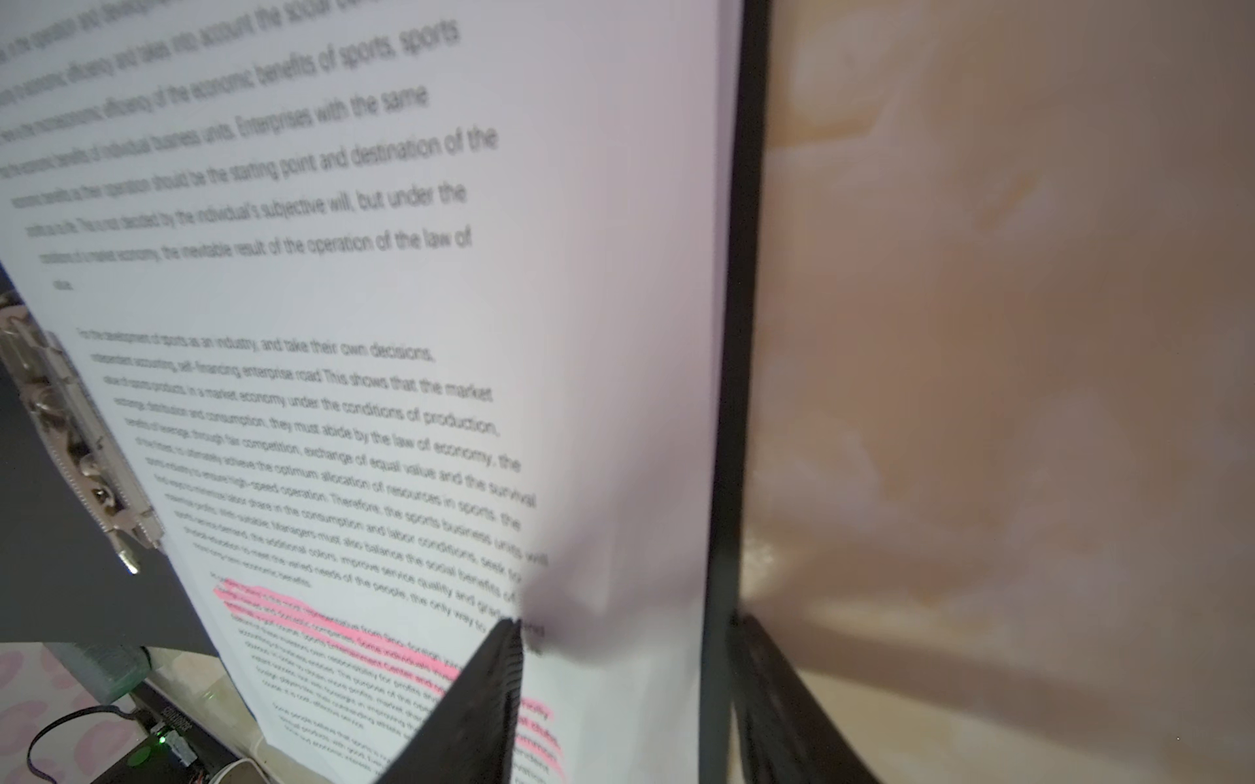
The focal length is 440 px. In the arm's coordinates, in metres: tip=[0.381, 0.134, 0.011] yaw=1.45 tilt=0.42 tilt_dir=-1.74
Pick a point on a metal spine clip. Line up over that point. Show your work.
Metal spine clip: pixel (102, 477)
Where the gripper would land: (619, 643)
Gap right in the image ≈ -0.183 m
Gap up in the image ≈ -0.002 m
Image right, in the arm's axes = (cos(yaw), sin(yaw)) = (cos(1.45), sin(1.45)) = (0.121, 0.993)
Image up, in the arm's axes = (-sin(yaw), cos(yaw)) = (-0.993, 0.121)
Move = gap right × image right + gap up × image up = -0.183 × (0.121, 0.993) + (-0.002) × (-0.993, 0.121) = (-0.020, -0.182) m
Goal = tip + move = (0.381, 0.134) + (-0.020, -0.182) = (0.361, -0.048) m
Length of the move = √((-0.020)² + (-0.182)²) = 0.183 m
Lined up before the move (within 0.02 m)? 0.183 ≥ 0.02, so no
